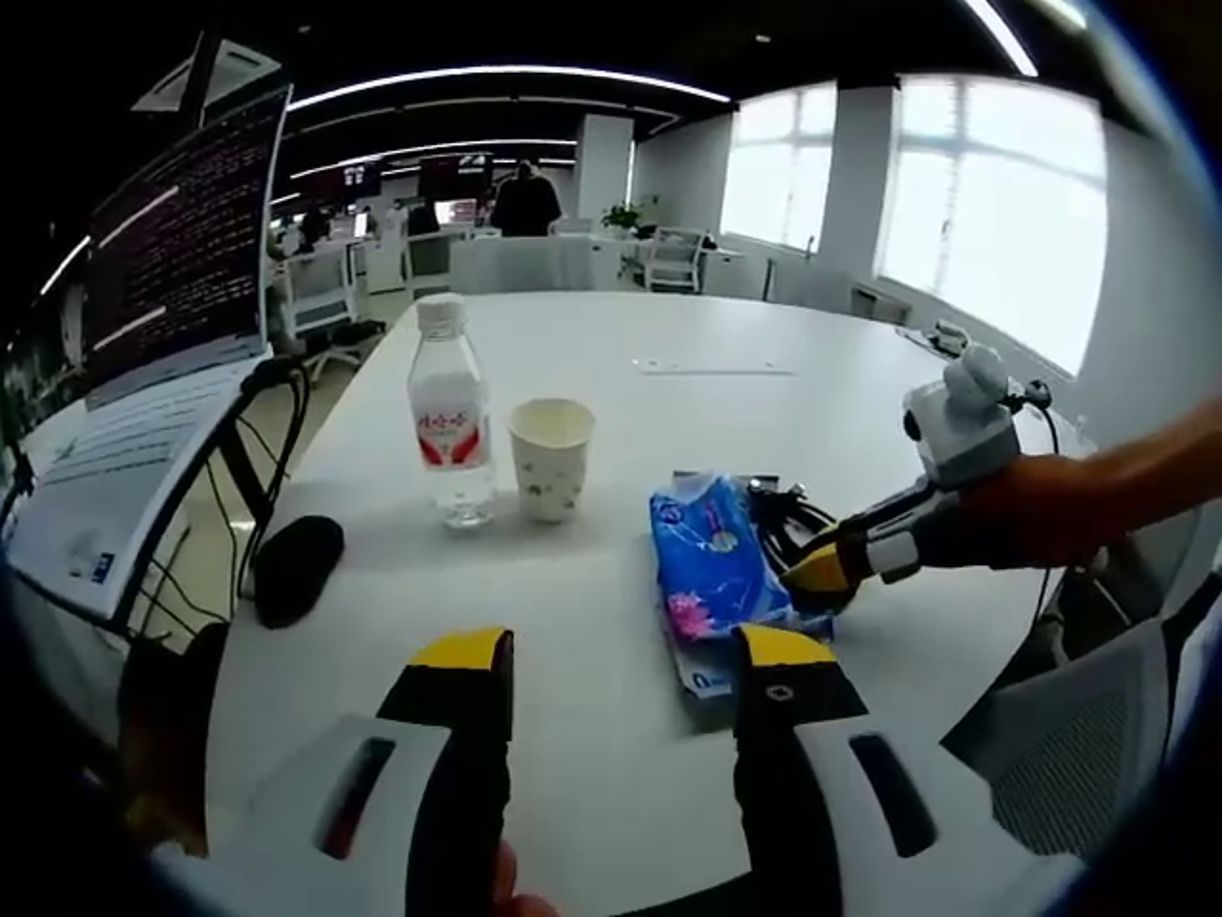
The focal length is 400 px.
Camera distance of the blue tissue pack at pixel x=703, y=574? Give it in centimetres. 24.8
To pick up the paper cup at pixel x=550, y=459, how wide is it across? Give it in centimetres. 5.2
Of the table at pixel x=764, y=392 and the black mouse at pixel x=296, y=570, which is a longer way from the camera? table
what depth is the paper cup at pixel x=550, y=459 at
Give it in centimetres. 27.0
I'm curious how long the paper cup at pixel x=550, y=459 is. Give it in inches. 3.9
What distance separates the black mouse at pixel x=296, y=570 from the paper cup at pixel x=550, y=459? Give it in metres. 0.212
